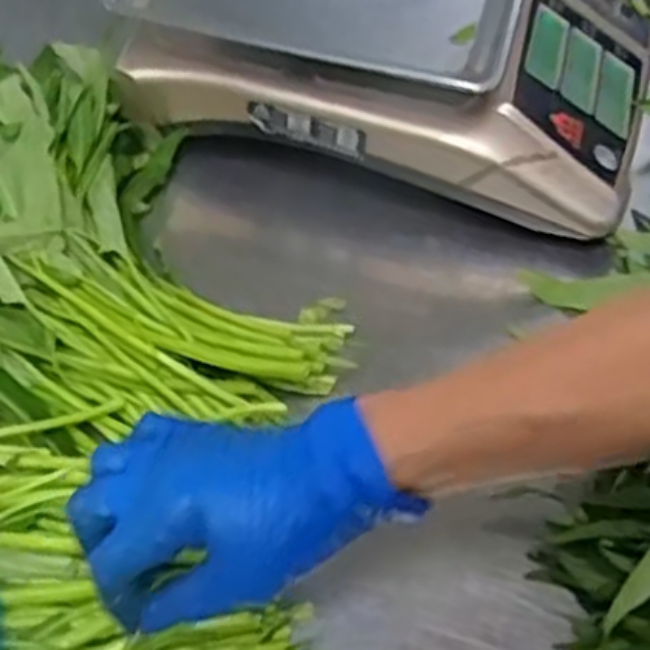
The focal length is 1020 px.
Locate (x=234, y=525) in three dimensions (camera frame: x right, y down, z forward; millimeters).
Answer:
(-35, 78, 408)

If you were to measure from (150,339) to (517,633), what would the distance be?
0.780 feet

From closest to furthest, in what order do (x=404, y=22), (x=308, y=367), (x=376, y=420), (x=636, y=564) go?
(x=376, y=420), (x=636, y=564), (x=308, y=367), (x=404, y=22)

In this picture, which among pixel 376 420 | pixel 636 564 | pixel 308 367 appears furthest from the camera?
pixel 308 367

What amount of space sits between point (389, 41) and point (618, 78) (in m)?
0.190

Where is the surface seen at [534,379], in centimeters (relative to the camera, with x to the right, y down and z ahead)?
(7.8, 2.0, 38.1)

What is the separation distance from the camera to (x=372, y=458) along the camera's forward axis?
1.333ft

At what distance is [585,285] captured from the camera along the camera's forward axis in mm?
616

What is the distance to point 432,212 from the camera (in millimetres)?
651

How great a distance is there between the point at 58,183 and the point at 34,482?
6.84 inches

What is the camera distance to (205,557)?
0.412 metres

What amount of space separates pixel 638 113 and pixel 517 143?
4.97 inches

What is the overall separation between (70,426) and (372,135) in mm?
244

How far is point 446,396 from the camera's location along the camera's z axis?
15.50 inches

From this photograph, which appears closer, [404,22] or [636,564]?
[636,564]

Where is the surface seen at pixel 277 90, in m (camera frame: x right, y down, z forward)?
(-0.029, -0.144, 0.616)

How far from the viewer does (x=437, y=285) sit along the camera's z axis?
0.700 meters

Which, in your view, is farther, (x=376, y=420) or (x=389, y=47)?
(x=389, y=47)

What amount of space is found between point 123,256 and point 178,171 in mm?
137

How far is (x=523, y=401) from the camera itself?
1.253ft

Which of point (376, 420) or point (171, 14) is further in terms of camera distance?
point (171, 14)

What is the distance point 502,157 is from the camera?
1.973ft

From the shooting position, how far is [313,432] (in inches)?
16.69
